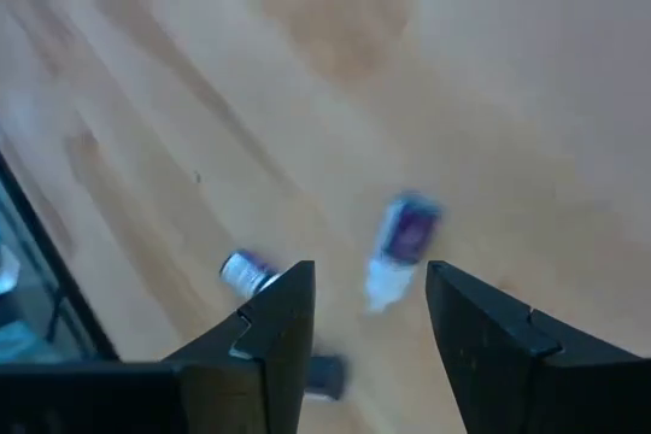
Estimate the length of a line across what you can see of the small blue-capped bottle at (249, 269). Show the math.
Actual size ~ 1.9 cm
Edge pixels: (233, 288), (260, 258)
Size in pixels = sqrt((260 - 233)**2 + (288 - 258)**2) = 40 px
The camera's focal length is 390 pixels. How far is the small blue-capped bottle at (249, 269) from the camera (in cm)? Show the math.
Distance from the camera = focal length * actual size / size in pixels = 390 * 1.9 / 40 = 18.5 cm
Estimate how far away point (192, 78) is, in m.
0.208
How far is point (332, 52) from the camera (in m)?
0.167
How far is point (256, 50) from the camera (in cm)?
18.6
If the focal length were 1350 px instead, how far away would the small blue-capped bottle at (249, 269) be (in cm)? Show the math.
Distance from the camera = focal length * actual size / size in pixels = 1350 * 1.9 / 40 = 64.1 cm
